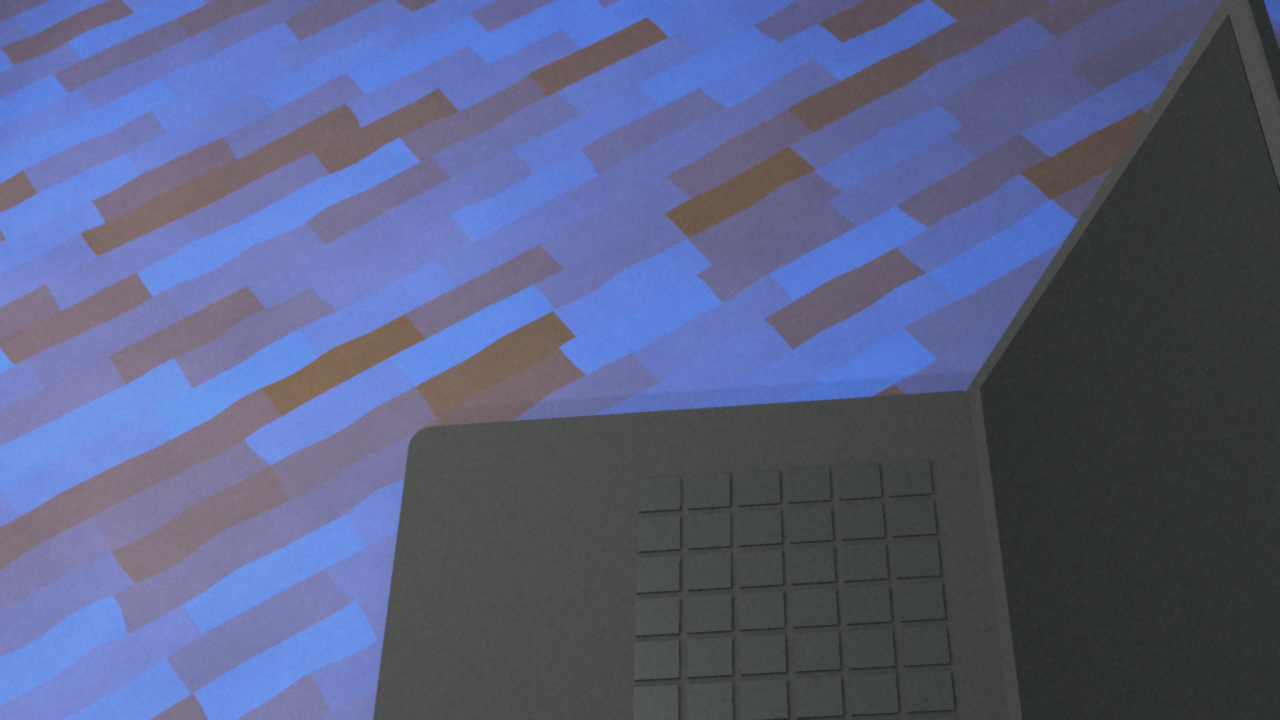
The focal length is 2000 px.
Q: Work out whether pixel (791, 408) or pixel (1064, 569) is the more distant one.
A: My answer is pixel (791, 408).
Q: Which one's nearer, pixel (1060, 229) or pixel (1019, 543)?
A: Closer: pixel (1019, 543)
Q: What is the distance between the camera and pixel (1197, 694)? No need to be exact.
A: Close to 564 mm.
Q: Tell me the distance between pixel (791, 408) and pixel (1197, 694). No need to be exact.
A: Best guess: 256 mm.
